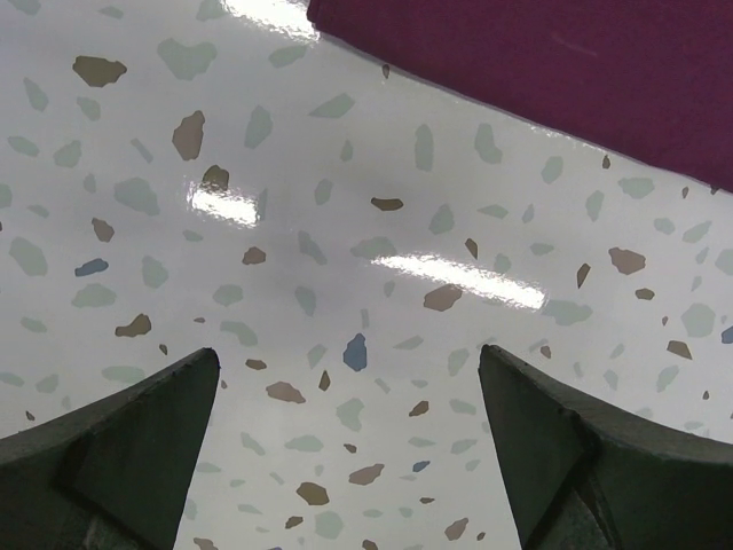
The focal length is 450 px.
the surface at 410,42 depth (from camera):
6.8 inches
the surface at 123,88 depth:
6.9 inches
camera depth of the surface at 321,429:
9.5 inches
the surface at 354,317 z distance from camera:
8.6 inches
viewer distance to the surface at 345,147:
7.4 inches
the surface at 656,96 distance to camera:
7.1 inches
